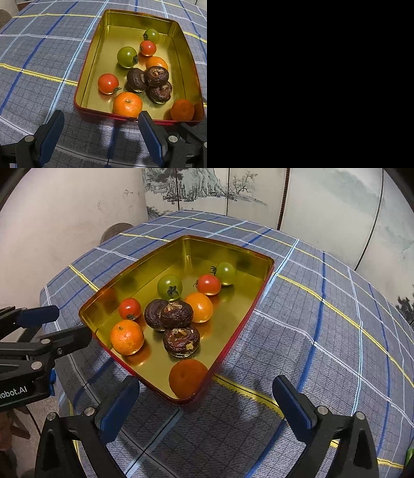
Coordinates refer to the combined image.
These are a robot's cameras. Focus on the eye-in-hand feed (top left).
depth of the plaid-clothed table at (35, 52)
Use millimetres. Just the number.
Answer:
263
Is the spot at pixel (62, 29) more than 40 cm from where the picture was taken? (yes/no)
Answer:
no
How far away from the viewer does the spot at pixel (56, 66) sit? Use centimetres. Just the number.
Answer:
24.1
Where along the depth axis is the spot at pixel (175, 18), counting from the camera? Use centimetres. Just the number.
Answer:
34.5
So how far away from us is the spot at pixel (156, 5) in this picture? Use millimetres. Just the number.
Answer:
394
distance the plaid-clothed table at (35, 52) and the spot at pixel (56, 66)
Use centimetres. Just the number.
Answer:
7.6
